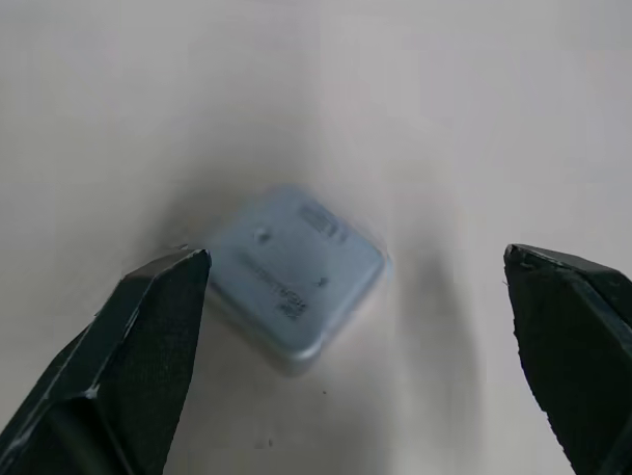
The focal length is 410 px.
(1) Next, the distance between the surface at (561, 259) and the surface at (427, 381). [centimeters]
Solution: 5.4 cm
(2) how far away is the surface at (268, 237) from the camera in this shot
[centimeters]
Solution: 11.5 cm
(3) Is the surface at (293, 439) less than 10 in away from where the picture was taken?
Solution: Yes
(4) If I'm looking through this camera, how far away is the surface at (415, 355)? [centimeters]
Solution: 12.0 cm
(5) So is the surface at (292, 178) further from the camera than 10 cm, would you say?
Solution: Yes
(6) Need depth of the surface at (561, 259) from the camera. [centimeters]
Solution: 8.2 cm
